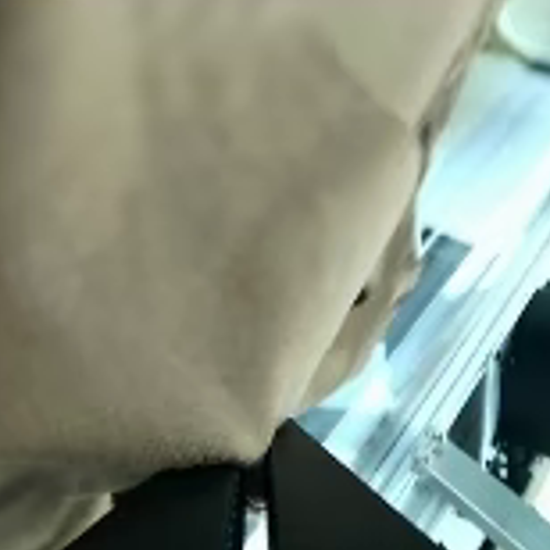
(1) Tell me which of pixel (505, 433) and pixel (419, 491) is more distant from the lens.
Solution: Pixel (505, 433)
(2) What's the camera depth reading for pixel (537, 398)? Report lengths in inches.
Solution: 27in
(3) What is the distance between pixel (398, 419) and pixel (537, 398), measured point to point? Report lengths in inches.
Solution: 6in
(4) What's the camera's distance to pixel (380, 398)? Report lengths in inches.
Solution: 21in
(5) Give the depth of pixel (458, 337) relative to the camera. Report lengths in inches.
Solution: 25in
